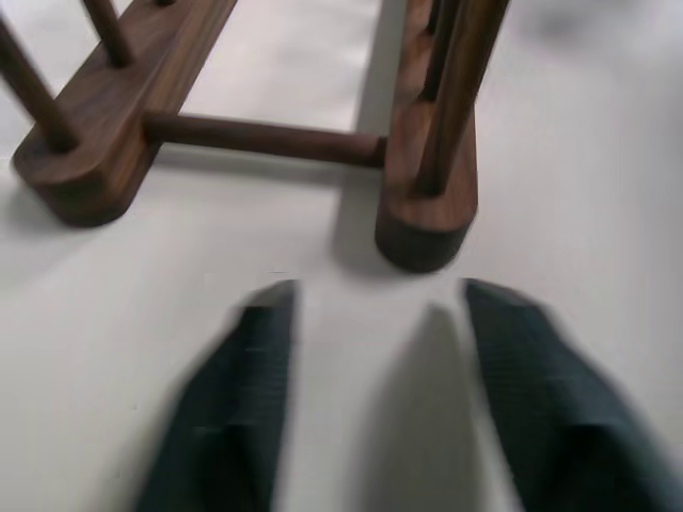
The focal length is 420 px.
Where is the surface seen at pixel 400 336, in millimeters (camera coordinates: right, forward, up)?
(14, 102, -19)

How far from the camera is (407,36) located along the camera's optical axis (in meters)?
0.14

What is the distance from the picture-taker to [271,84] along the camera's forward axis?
154 mm

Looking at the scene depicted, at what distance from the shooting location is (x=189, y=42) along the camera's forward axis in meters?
0.15

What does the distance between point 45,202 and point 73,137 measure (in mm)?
21

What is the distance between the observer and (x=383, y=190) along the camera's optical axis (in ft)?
0.35

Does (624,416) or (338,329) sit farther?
(338,329)

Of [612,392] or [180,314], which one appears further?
[180,314]

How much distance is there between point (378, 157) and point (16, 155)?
9.6cm

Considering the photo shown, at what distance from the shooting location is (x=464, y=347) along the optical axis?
3.98 inches

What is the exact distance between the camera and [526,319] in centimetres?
8.5

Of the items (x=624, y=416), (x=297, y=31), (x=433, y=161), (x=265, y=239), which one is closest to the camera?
(x=624, y=416)

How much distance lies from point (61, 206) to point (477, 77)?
0.10m

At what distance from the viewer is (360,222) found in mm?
120

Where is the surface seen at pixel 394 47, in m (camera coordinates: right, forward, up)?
(0.022, 0.169, 0.085)

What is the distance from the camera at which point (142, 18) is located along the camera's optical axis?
0.14 m

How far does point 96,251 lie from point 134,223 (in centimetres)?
1.2

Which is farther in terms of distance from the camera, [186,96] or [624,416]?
[186,96]

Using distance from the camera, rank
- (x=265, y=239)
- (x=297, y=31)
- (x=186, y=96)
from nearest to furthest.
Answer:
(x=265, y=239)
(x=186, y=96)
(x=297, y=31)

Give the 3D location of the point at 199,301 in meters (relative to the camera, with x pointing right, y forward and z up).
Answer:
(-0.035, 0.104, -0.011)

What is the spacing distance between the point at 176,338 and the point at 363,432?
0.05m

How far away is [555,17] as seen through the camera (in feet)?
0.61
